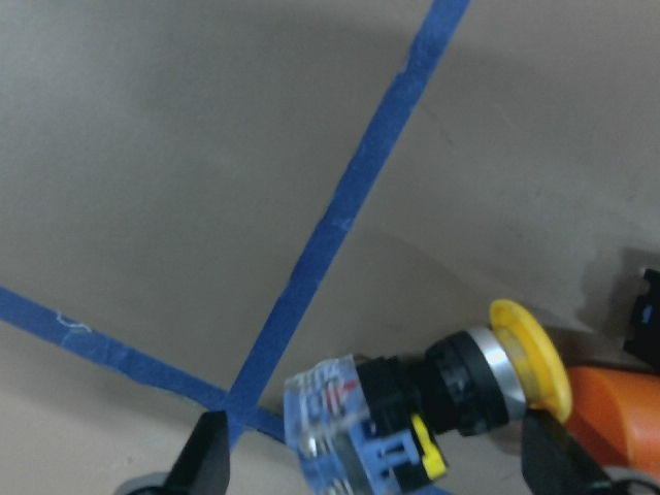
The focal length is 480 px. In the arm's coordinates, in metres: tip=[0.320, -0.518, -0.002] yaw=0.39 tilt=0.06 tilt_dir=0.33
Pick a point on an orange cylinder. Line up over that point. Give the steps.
Orange cylinder: at (615, 418)
Where the gripper would land: (370, 420)
Error right in the image ≈ 0.064 m
Error up in the image ≈ 0.013 m
Image right, in the arm's axes = (cos(yaw), sin(yaw)) = (cos(0.39), sin(0.39)) = (0.925, 0.380)
Image up, in the arm's axes = (-sin(yaw), cos(yaw)) = (-0.380, 0.925)
Move = error right × image right + error up × image up = 0.064 × (0.925, 0.380) + 0.013 × (-0.380, 0.925) = (0.054, 0.036) m
Goal = tip + move = (0.320, -0.518) + (0.054, 0.036) = (0.374, -0.482) m
Length of the move = √(0.054² + 0.036²) = 0.065 m
Already lined up (within 0.02 m)? 0.065 ≥ 0.02, so no
